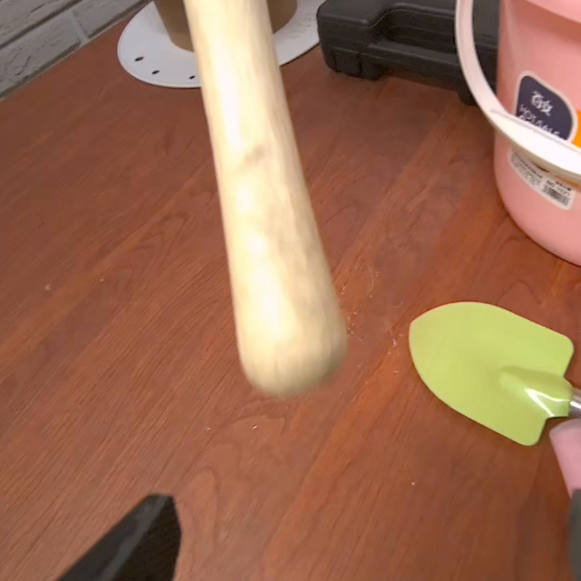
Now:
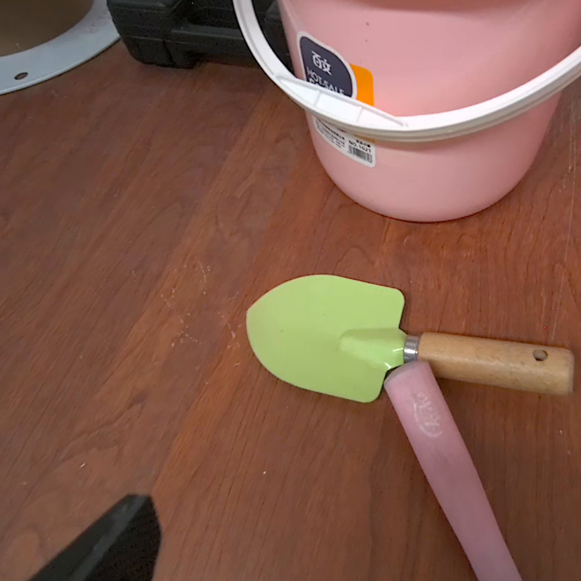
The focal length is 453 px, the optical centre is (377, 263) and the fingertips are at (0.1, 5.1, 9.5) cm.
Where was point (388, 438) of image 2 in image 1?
[540, 488]
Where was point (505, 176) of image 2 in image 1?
out of view
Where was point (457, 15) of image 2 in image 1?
out of view
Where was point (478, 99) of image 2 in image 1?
out of view
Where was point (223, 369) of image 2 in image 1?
[382, 373]
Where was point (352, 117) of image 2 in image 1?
[566, 161]
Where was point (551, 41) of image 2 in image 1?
out of view
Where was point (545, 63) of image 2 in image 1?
out of view
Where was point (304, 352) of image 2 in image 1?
[462, 377]
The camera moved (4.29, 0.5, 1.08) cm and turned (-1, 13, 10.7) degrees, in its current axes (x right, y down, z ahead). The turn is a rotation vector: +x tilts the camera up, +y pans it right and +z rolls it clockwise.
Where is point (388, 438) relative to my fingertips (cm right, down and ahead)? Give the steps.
Same point in image 1: (540, 488)
Lens distortion: small
With the camera's turn undone = (540, 488) rotated by (1, -13, -10.7) degrees = (465, 442)
Shift in x = 465 − 388 = 77 px
Pixels from centre = 465 − 377 = 88 px
Depth = (focal length × move right − pixels from centre × move ahead) ÷ shift = (453 × 4.29 − 88 × 1.08) ÷ 77 = (1943.37 − 95.04) ÷ 77 = 1848.33 ÷ 77 = 24.0 cm
Right of the camera ≈ 0.6 cm
Down from the camera ≈ 8.6 cm
From the fingertips = (right, down, depth) − fingertips = (0.6, 8.6, 24.0) − (0.1, 5.1, 9.5) = (0.5, 3.5, 14.5) cm
Would closing now pinch that exact spot? no
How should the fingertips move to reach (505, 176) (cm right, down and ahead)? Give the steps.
Same point in image 1: out of view, so can't triangulate
Depth ≈ 29.0 cm
Right of the camera ≈ 8.2 cm
Down from the camera ≈ -5.2 cm
From the fingertips = (right, down, depth) − fingertips = (8.2, -5.2, 29.0) − (0.1, 5.1, 9.5) = (8.1, -10.3, 19.5) cm
Would closing now pinch that exact spot? no
